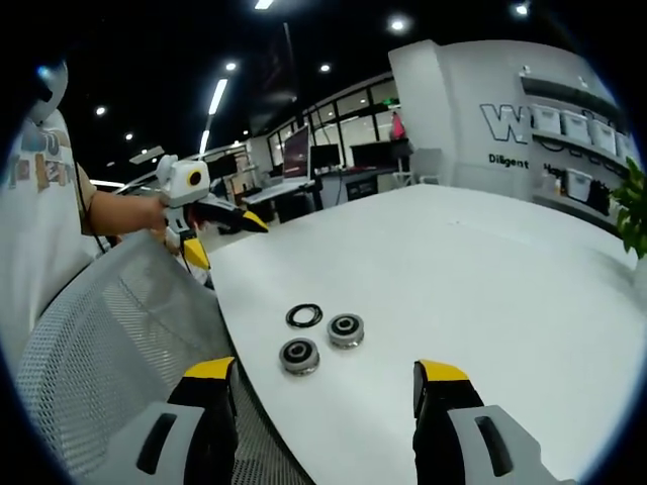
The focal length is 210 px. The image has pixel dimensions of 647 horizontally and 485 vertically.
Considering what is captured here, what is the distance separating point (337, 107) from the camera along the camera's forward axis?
322.8 centimetres

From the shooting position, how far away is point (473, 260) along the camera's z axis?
0.331 metres

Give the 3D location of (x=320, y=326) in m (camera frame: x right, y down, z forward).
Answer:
(-0.007, 0.090, 0.259)

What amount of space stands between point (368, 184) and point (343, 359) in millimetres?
2161

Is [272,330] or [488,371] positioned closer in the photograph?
[488,371]

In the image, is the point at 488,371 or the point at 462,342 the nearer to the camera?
the point at 488,371

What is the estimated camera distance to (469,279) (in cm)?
28.6

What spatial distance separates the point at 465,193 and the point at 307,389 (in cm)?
100.5

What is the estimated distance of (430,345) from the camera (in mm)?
200

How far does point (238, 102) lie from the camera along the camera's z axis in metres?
2.606

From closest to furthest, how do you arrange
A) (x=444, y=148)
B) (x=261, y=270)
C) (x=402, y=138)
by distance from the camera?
(x=261, y=270), (x=444, y=148), (x=402, y=138)

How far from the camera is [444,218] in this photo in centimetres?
54.3

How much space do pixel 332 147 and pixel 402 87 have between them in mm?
1167

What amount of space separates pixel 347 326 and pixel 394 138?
2.375 m

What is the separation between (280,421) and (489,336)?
241 mm

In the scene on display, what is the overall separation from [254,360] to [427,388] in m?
0.193

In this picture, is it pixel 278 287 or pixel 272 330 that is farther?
pixel 278 287

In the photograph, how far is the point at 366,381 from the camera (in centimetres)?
17.9

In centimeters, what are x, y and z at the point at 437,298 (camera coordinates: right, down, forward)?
(15.4, 6.0, 26.5)

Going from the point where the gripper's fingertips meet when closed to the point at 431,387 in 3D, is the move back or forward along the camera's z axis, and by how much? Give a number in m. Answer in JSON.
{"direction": "back", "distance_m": 0.028}

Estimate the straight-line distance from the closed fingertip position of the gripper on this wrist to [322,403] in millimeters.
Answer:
84

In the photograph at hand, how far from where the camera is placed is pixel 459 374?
10.1 cm

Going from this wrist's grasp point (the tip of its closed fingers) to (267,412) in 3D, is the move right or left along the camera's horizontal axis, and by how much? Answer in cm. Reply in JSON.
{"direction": "left", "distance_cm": 5.9}

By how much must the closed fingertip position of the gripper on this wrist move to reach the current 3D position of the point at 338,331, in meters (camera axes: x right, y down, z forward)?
(0.009, 0.023, 0.102)

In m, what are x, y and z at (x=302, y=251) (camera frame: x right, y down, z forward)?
(-0.052, -0.009, 0.477)

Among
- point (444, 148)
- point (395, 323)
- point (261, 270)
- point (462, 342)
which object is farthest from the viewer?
point (444, 148)

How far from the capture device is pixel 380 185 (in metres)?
2.183
